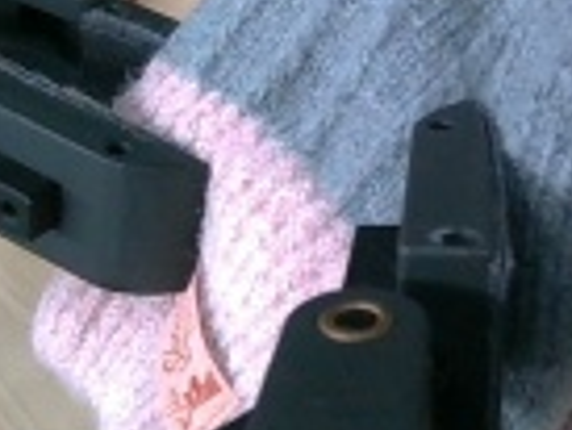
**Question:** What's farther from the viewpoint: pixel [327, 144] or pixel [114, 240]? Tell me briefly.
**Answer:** Pixel [114, 240].

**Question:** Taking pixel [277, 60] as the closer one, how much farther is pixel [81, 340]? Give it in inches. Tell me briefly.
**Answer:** Looks like 1.5 inches.

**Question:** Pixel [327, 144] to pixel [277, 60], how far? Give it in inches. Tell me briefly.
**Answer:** Somewhere around 0.5 inches.

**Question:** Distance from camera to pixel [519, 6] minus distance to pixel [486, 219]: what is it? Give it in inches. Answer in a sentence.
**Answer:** It's 1.0 inches deeper.

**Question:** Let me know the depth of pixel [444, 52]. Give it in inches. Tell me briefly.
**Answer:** 4.1 inches.

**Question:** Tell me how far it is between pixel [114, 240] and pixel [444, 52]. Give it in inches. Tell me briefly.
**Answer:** Approximately 2.1 inches.

